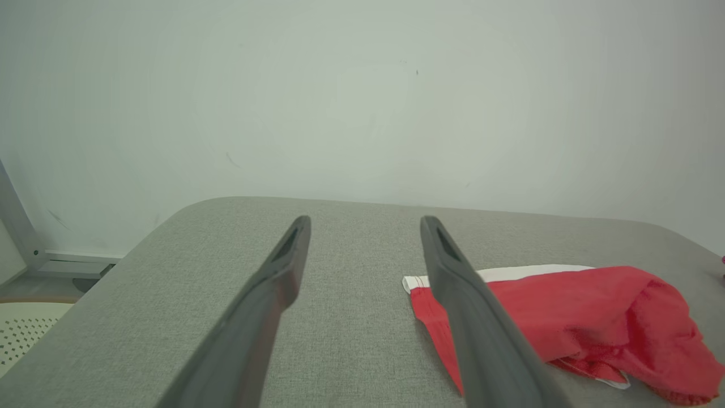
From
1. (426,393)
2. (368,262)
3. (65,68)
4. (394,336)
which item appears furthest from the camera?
(65,68)

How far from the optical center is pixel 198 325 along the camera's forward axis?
0.25 meters

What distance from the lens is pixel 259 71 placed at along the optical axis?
0.54 m

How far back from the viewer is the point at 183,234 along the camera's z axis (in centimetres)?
38.7

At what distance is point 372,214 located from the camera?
1.512 feet

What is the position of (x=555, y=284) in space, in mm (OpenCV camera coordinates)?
(193, 68, 270)

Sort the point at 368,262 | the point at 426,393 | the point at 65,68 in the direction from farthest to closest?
the point at 65,68, the point at 368,262, the point at 426,393

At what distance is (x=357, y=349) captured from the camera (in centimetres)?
24.3

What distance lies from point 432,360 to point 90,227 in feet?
2.79

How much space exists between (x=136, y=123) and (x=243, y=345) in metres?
0.71

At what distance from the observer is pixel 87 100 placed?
1.741 ft

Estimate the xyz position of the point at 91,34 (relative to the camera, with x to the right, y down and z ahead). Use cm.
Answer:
(-51.2, -34.4, 48.4)

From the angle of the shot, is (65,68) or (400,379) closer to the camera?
(400,379)

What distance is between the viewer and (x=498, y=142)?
632mm

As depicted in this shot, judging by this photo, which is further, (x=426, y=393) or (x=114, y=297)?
(x=114, y=297)

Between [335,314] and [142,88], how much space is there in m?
0.60

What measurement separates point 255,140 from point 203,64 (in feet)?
0.55

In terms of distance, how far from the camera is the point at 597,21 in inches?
20.93

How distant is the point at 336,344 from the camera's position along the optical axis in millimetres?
244

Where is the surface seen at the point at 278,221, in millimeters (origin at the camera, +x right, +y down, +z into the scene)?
(-127, 8, 417)

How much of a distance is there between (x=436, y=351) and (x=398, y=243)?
0.16 meters

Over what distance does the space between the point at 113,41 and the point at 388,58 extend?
526mm

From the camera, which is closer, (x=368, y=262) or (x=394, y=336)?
(x=394, y=336)
